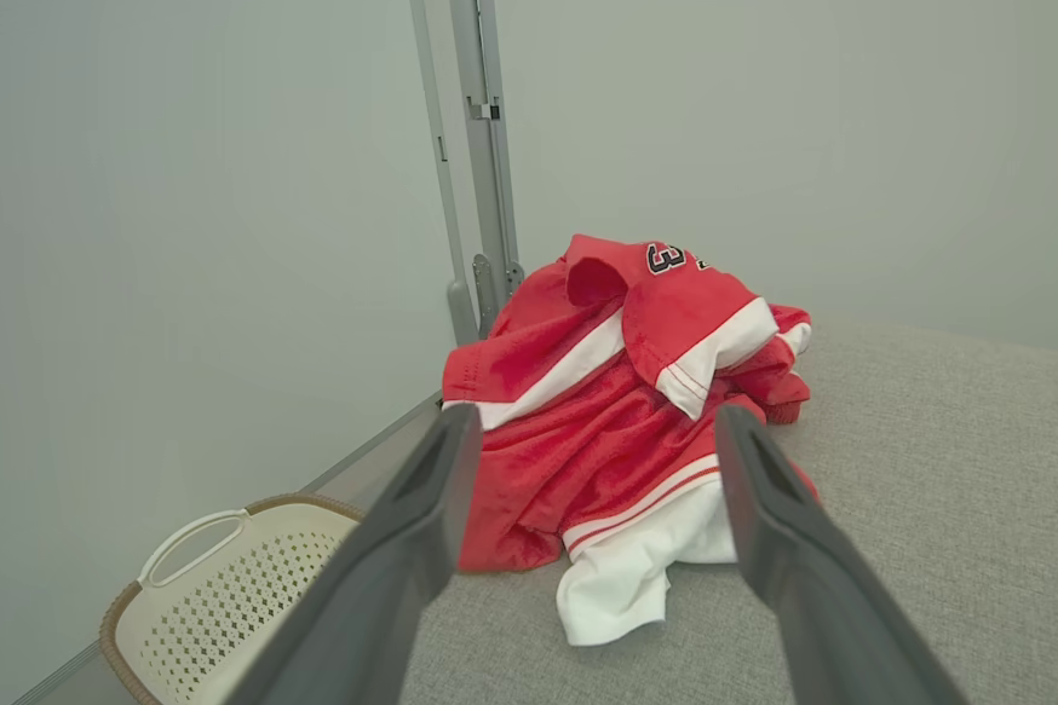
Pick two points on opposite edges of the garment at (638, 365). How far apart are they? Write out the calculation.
Real span ~ 19.2 cm
Edge pixels: (535, 566), (695, 257)
Span in the image = sqrt((695 - 535)**2 + (566 - 257)**2) = 348 px
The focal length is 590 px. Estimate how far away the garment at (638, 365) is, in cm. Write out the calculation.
Depth = focal length * real span / span in the image = 590 * 19.2 / 348 = 32.6 cm
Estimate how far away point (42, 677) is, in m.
0.544
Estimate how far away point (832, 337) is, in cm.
48.8
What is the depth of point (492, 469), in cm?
28.5
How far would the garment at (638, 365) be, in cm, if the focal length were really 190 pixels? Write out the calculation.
Depth = focal length * real span / span in the image = 190 * 19.2 / 348 = 10.5 cm
